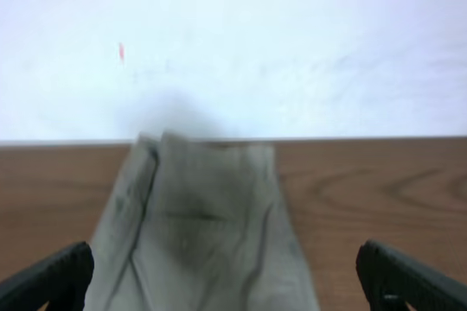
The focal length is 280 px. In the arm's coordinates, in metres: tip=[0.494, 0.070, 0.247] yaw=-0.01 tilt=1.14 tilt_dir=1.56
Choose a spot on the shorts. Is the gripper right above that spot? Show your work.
Shorts: at (199, 225)
Going straight down, the gripper lands: below the image
Gap right in the image: about -0.030 m
Gap up in the image: about 0.115 m
Image right, in the arm's axes = (cos(yaw), sin(yaw)) = (cos(-0.01), sin(-0.01)) = (1.000, -0.010)
Image up, in the arm's axes = (-sin(yaw), cos(yaw)) = (0.010, 1.000)
Move = gap right * image right + gap up * image up = -0.030 * (1.000, -0.010) + 0.115 * (0.010, 1.000) = (-0.029, 0.115) m
Goal = tip + move = (0.494, 0.070) + (-0.029, 0.115) = (0.465, 0.185) m
Distance to move = sqrt((-0.029)^2 + 0.115^2) = 0.119 m
Lined up (within 0.02 m)? 0.119 >= 0.02, so no
